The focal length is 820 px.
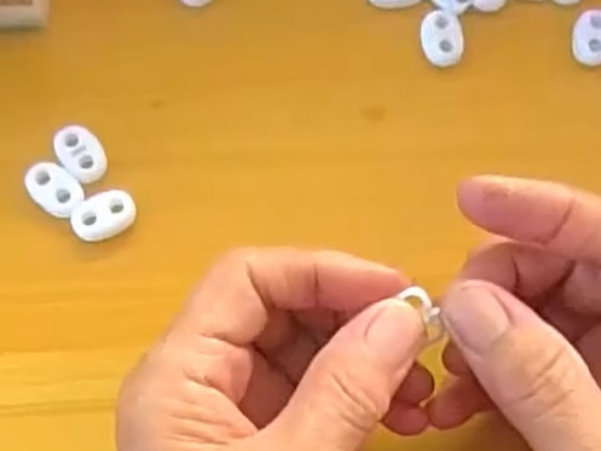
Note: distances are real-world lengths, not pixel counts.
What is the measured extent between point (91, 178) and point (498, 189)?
145 mm

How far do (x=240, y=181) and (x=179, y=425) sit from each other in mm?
124

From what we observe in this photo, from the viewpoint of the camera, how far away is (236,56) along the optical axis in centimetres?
31.7

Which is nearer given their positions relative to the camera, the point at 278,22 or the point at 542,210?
the point at 542,210

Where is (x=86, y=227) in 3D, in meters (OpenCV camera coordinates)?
(-0.075, 0.001, 0.284)

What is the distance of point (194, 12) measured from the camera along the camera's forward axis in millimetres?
320

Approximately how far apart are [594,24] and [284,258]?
0.176 metres

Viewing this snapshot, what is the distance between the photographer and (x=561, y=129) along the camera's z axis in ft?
1.048

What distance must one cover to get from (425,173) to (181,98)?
0.312ft

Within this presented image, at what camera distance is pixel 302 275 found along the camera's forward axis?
0.735 feet

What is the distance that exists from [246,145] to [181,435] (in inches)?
5.34

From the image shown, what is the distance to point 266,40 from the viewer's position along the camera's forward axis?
1.052 ft

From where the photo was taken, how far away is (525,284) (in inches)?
9.25

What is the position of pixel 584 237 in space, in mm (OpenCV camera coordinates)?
(73, 3, 217)

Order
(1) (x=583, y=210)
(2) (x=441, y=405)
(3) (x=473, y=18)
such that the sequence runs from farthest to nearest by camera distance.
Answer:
(3) (x=473, y=18) → (2) (x=441, y=405) → (1) (x=583, y=210)

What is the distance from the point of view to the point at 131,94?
0.307 metres

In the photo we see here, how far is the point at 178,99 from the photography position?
0.309 metres

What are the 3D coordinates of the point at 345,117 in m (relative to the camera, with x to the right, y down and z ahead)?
(0.017, -0.040, 0.315)

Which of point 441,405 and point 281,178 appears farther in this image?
point 281,178

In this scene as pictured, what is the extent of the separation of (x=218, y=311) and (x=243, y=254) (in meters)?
0.017

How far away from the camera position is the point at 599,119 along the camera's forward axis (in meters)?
0.321

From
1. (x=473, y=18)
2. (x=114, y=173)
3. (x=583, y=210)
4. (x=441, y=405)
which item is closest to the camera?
(x=583, y=210)

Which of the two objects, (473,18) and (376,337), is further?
(473,18)
